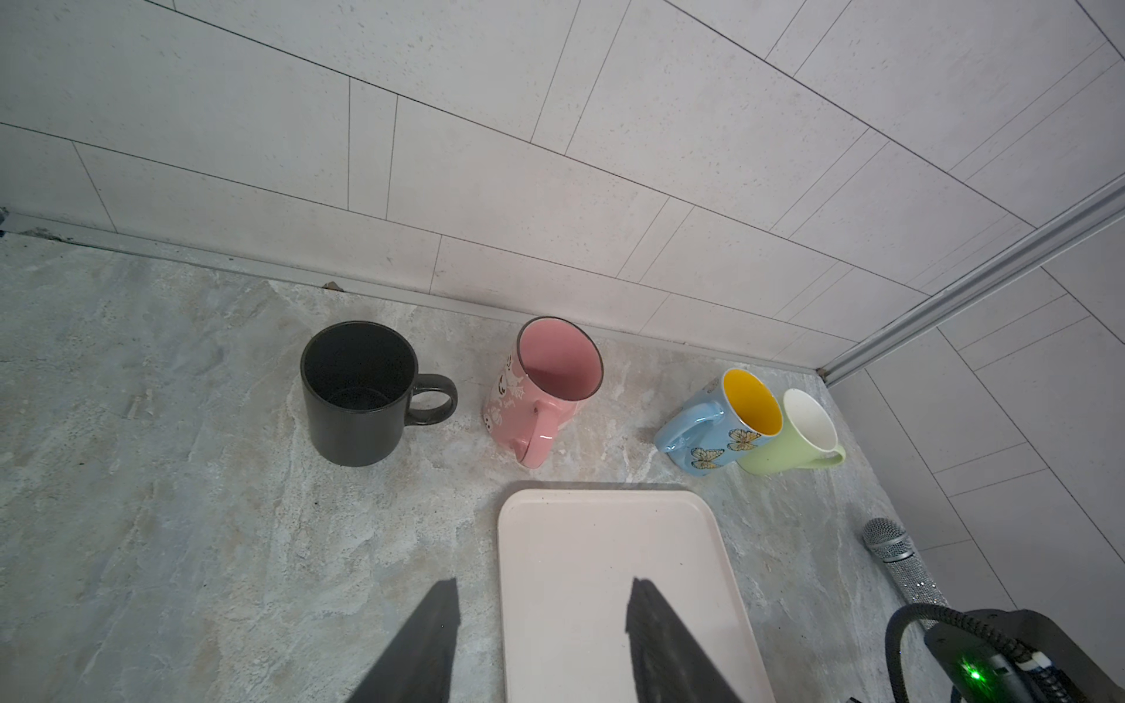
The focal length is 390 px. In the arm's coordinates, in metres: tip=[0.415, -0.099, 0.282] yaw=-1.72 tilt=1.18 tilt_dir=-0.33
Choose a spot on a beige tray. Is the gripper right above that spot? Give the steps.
Beige tray: pixel (580, 540)
Going straight down, the gripper lands at: (404, 665)
Gap right in the image: about 0.147 m
Gap up in the image: about 0.097 m
Image right, in the arm's axes = (cos(yaw), sin(yaw)) = (cos(-1.72), sin(-1.72)) = (-0.149, -0.989)
Image up, in the arm's axes = (-sin(yaw), cos(yaw)) = (0.989, -0.149)
Move = gap right * image right + gap up * image up = 0.147 * (-0.149, -0.989) + 0.097 * (0.989, -0.149) = (0.074, -0.160) m
New position = tip + move = (0.415, -0.099) + (0.074, -0.160) = (0.489, -0.259) m
Length of the move = sqrt(0.074^2 + (-0.160)^2) = 0.176 m
Lined up (within 0.02 m)? 0.176 >= 0.02, so no
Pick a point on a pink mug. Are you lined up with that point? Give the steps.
Pink mug: pixel (552, 372)
Going straight down, the gripper lands at: (404, 665)
Gap right in the image: about 0.092 m
Gap up in the image: about 0.232 m
Image right, in the arm's axes = (cos(yaw), sin(yaw)) = (cos(-1.72), sin(-1.72)) = (-0.149, -0.989)
Image up, in the arm's axes = (-sin(yaw), cos(yaw)) = (0.989, -0.149)
Move = gap right * image right + gap up * image up = 0.092 * (-0.149, -0.989) + 0.232 * (0.989, -0.149) = (0.216, -0.126) m
New position = tip + move = (0.415, -0.099) + (0.216, -0.126) = (0.631, -0.225) m
Length of the move = sqrt(0.216^2 + (-0.126)^2) = 0.250 m
Lined up (within 0.02 m)? 0.250 >= 0.02, so no
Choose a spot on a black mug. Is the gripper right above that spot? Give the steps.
Black mug: pixel (361, 376)
Going straight down, the gripper lands at: (404, 665)
Gap right in the image: about -0.085 m
Gap up in the image: about 0.200 m
Image right, in the arm's axes = (cos(yaw), sin(yaw)) = (cos(-1.72), sin(-1.72)) = (-0.149, -0.989)
Image up, in the arm's axes = (-sin(yaw), cos(yaw)) = (0.989, -0.149)
Move = gap right * image right + gap up * image up = -0.085 * (-0.149, -0.989) + 0.200 * (0.989, -0.149) = (0.210, 0.054) m
New position = tip + move = (0.415, -0.099) + (0.210, 0.054) = (0.625, -0.045) m
Length of the move = sqrt(0.210^2 + 0.054^2) = 0.217 m
Lined up (within 0.02 m)? 0.217 >= 0.02, so no
